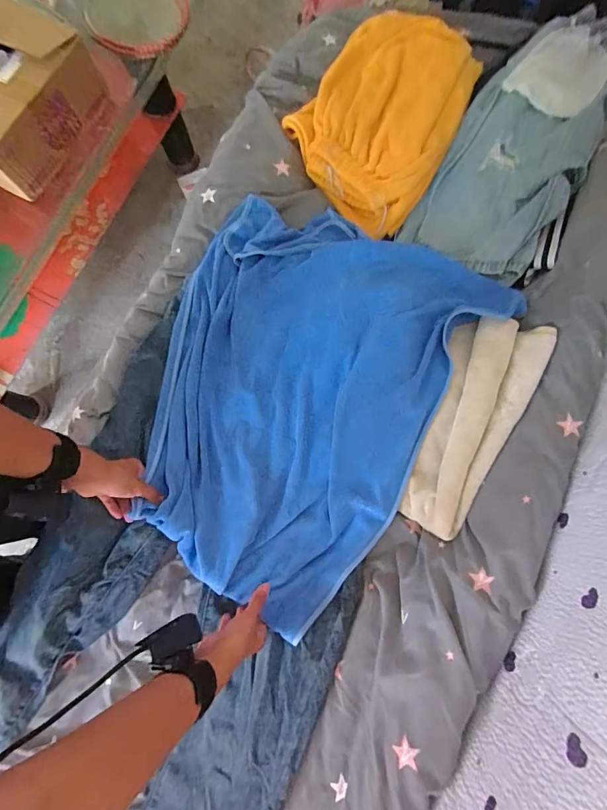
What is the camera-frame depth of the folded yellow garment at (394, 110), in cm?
73.0
